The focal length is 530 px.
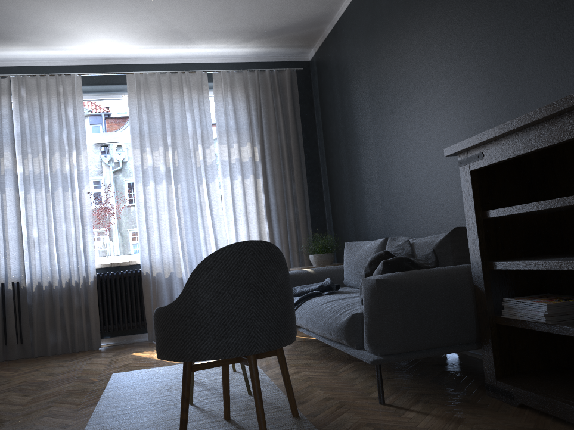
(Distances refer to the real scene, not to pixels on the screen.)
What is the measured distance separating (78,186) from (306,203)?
2.36m

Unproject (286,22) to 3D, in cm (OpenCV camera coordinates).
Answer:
(-1, -188, 521)

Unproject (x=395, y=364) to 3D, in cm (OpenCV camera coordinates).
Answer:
(67, 92, 325)

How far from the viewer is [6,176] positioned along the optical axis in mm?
5168

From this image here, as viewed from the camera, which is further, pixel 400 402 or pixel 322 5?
pixel 322 5

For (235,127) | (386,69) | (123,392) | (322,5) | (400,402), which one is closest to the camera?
(400,402)

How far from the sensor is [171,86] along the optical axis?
557 centimetres

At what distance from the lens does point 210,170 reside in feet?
18.2

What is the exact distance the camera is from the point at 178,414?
8.52 ft

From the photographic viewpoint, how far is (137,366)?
4033mm

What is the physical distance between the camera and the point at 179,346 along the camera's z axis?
6.90 ft

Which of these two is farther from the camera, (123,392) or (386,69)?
(386,69)

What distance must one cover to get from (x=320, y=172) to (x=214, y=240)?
4.83 feet

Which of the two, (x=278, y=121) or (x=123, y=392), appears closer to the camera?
(x=123, y=392)

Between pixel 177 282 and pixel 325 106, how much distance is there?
2.43m

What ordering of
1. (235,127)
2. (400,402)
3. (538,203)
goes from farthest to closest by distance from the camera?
(235,127), (400,402), (538,203)

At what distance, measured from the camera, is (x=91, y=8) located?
452 centimetres

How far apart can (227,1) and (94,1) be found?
112 cm

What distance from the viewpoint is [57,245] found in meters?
5.14

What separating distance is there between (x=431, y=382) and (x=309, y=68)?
4.26m

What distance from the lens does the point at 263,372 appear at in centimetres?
337

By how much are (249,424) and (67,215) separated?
142 inches

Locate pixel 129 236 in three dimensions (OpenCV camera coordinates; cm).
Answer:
(-171, 24, 571)
